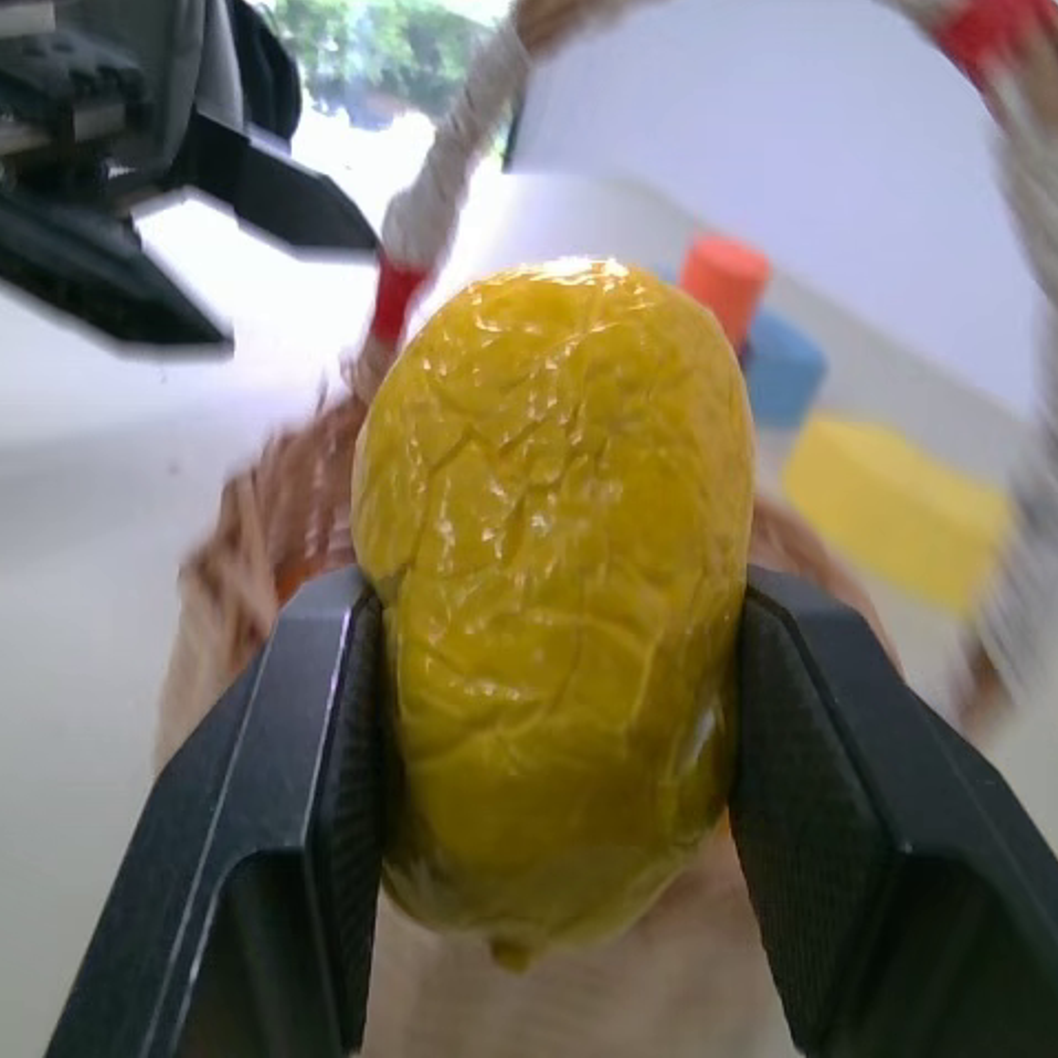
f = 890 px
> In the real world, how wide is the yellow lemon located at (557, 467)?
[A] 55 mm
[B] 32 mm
[B]
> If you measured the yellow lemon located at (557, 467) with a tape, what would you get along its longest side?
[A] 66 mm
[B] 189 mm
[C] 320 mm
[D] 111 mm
[A]
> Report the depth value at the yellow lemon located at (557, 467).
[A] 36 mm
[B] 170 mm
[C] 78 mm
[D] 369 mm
[C]
